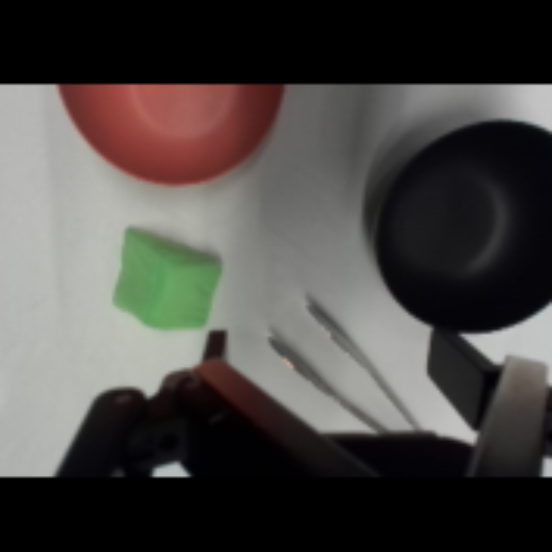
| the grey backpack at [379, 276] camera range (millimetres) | no grey backpack in this image |
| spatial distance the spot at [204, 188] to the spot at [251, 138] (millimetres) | 79 |
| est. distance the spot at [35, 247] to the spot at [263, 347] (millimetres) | 255 |
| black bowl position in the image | [484, 226] |
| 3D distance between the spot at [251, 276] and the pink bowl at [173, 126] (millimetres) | 159 |
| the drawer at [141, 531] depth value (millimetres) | not visible |
